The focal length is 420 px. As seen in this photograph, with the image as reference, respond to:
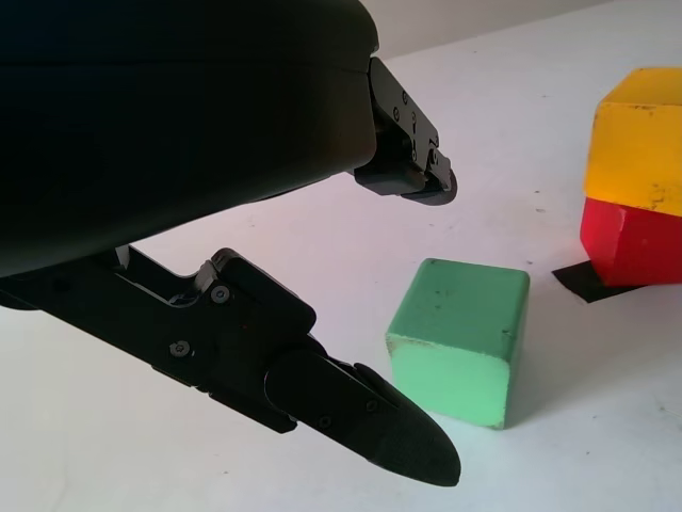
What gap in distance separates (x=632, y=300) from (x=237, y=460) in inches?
8.36

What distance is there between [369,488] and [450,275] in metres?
0.094

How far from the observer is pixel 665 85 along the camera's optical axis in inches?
7.15

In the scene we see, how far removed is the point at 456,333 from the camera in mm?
155

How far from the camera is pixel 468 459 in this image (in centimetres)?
17.1

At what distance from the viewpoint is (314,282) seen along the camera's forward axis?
10.86 inches

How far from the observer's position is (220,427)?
0.206m

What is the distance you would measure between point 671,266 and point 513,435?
12.2cm

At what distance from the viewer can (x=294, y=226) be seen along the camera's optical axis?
0.333m

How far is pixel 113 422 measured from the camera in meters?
0.221

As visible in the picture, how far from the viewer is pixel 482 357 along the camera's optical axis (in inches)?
5.82

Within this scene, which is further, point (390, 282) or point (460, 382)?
point (390, 282)

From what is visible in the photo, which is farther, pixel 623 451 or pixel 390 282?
pixel 390 282

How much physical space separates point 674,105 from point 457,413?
5.99 inches

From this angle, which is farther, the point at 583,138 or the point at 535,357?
the point at 583,138

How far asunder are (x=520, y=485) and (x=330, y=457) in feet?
0.254

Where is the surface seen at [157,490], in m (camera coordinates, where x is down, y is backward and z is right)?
(0.108, -0.188, -0.083)

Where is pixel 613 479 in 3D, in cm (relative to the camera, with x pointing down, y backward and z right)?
(8.5, -15.5, 10.3)

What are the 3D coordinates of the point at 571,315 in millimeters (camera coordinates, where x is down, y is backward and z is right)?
(33, -215, 120)

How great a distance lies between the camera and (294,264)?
295 millimetres

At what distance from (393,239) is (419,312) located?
0.131m
